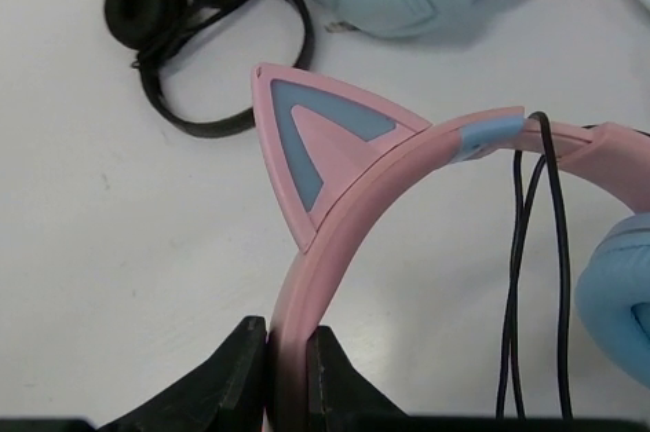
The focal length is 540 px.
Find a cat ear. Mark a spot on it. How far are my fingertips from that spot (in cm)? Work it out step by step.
Where the fingertips would meet: pixel (286, 332), depth ≈ 14.9 cm
Cat ear: pixel (325, 130), depth ≈ 14.3 cm
Ahead = object depth - fingertip depth = 14.3 - 14.9 = -0.6 cm
Right of the fingertips ≈ 1.1 cm
Down from the fingertips ≈ -5.4 cm
Total distance = √(ahead² + right² + down²) = √((-0.6)² + 1.1² + (-5.4)²) = 5.5 cm
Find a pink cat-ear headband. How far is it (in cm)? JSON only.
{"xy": [343, 150], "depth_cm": 14.3}
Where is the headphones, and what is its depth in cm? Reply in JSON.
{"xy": [153, 6], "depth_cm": 42.6}
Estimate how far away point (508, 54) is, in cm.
40.9
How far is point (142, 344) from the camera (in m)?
0.425
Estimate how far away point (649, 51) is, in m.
0.387
